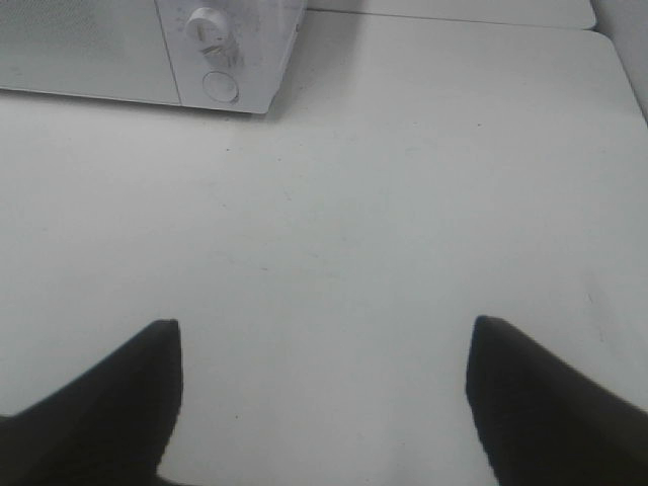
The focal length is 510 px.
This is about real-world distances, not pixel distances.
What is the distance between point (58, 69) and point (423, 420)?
0.476 meters

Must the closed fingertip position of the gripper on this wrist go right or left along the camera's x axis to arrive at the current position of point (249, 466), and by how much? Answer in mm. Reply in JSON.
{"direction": "left", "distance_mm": 48}

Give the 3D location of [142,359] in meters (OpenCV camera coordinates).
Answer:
(-0.034, 0.026, 0.096)

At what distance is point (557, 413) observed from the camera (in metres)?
0.082

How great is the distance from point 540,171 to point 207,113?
0.350 metres

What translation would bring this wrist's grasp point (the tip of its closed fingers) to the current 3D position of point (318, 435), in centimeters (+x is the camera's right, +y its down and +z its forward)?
(-0.4, 11.1, 22.0)

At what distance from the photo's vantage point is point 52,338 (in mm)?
387

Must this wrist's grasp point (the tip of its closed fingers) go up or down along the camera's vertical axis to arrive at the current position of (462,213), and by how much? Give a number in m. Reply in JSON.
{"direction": "up", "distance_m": 0.041}

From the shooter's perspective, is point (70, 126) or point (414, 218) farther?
point (70, 126)

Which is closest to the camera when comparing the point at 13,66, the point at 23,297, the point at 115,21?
the point at 23,297

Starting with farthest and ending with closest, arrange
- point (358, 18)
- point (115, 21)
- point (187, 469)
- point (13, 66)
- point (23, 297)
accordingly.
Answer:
point (358, 18) → point (13, 66) → point (115, 21) → point (23, 297) → point (187, 469)

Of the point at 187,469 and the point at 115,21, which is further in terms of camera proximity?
the point at 115,21

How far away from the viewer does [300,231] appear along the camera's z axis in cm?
45.1

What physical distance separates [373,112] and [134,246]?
0.284 m

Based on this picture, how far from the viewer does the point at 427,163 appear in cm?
50.5

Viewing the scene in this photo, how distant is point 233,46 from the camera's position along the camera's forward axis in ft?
1.531

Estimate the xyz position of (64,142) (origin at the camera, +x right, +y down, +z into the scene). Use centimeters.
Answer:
(-26.6, -8.3, 52.3)

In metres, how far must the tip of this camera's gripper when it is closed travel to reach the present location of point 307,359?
0.263

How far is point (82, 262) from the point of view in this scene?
0.430 metres

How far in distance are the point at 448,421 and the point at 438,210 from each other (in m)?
0.191

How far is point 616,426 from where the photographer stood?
0.074 meters

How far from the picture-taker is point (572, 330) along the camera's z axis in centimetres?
39.1

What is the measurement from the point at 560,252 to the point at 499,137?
151 mm

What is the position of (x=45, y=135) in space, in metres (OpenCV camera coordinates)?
(-0.289, -0.092, 0.530)

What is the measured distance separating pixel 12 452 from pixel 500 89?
60.0 cm

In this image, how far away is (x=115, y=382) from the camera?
0.087 meters

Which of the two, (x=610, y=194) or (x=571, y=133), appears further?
(x=571, y=133)
